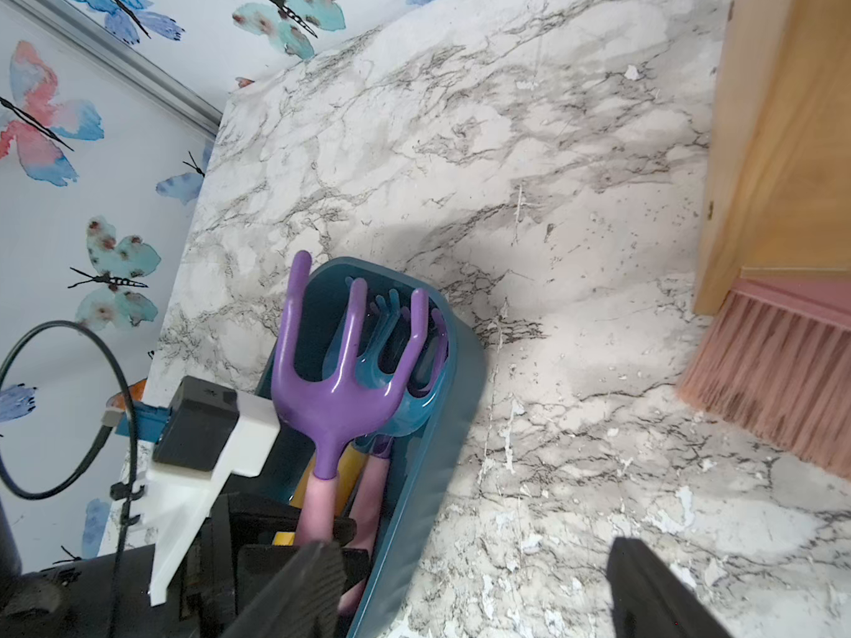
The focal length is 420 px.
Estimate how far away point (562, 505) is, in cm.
25.5
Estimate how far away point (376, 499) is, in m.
0.282
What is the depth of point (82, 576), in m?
0.185
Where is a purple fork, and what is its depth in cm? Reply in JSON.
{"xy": [331, 408], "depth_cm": 22.3}
